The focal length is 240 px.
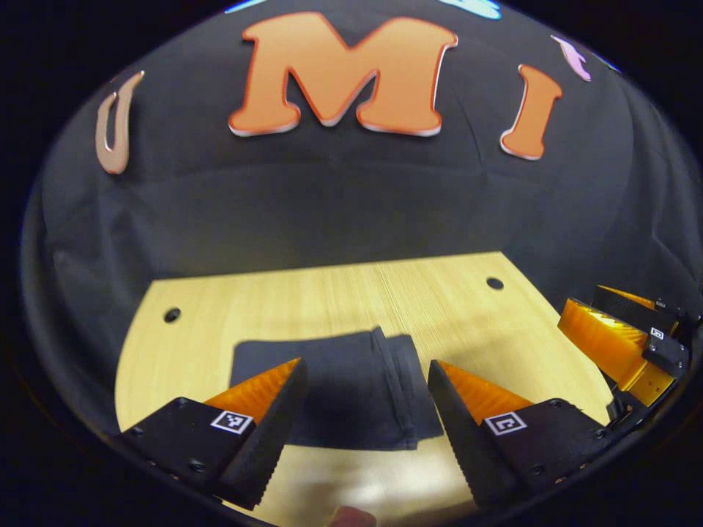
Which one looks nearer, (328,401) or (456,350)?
(328,401)

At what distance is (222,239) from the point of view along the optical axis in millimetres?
494

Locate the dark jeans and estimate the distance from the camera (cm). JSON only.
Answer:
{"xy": [347, 388], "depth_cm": 31.9}

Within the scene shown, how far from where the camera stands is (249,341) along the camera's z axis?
1.281 feet

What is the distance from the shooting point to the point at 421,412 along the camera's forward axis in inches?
10.67

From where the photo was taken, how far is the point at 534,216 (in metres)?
0.551

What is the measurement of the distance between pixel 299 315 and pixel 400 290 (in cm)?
23.3

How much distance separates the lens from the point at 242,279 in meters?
0.538

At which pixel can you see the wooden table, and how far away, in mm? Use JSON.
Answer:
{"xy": [340, 300], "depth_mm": 496}

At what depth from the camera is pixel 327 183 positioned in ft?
1.423

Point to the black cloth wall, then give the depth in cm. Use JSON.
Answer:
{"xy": [354, 212], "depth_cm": 49.3}

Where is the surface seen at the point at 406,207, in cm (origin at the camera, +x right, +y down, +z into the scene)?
(11.9, -14.2, 49.7)

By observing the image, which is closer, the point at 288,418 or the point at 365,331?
the point at 288,418

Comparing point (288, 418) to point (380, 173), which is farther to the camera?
point (380, 173)

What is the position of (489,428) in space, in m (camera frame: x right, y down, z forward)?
(0.051, 0.071, 0.055)

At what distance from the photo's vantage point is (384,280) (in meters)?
0.552

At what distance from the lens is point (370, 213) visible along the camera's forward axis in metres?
0.499

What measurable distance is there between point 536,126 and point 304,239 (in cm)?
65.2

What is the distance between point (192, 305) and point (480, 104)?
79.7 cm

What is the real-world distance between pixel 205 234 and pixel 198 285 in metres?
0.153
